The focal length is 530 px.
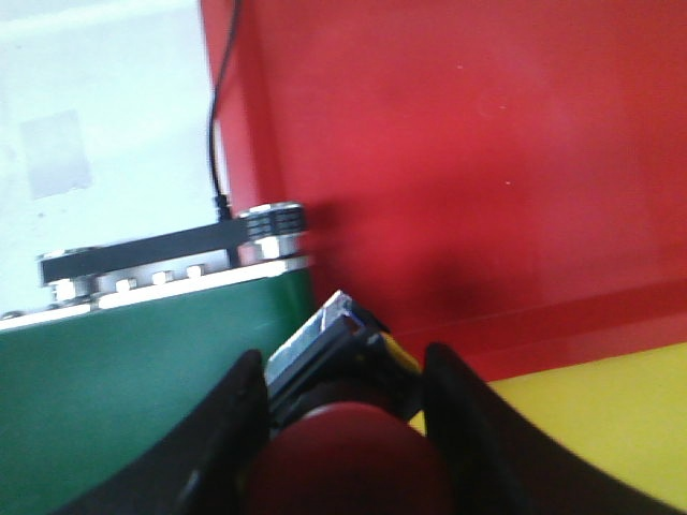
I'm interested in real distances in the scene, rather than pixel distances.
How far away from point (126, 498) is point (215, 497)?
0.45 inches

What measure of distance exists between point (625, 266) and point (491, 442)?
0.230 meters

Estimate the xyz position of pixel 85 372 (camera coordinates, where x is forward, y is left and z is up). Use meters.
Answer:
(0.202, 0.097, -0.048)

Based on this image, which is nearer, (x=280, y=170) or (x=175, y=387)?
(x=175, y=387)

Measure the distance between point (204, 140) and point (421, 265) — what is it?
128mm

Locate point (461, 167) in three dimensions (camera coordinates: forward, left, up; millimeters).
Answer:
(273, -62, 40)

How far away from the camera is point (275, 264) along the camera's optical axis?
0.203 meters

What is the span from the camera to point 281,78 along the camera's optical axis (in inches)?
10.70

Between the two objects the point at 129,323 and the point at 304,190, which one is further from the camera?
the point at 304,190

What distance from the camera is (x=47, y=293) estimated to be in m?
0.265

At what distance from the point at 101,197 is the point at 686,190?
0.298 meters

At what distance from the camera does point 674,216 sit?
0.271 meters

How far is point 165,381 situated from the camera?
20.2cm

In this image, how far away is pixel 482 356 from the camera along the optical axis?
240mm

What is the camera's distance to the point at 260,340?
0.203 metres

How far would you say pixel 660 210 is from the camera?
0.891ft

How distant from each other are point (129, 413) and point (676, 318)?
0.783ft

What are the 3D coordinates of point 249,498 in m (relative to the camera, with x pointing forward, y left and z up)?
(0.085, 0.014, -0.040)

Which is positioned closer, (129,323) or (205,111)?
(129,323)

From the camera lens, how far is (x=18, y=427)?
0.202 m

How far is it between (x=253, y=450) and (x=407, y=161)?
0.201 metres
